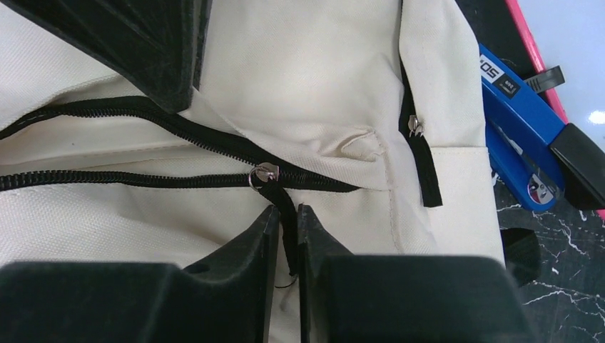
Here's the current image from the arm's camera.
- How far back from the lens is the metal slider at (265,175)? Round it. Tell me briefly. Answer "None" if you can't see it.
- 16 cm, roughly.
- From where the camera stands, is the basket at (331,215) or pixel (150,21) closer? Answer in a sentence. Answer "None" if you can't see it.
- None
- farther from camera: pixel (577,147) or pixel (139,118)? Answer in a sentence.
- That would be pixel (577,147).
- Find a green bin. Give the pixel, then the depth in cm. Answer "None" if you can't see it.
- None
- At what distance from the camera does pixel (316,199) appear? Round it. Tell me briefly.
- 17 cm from the camera.
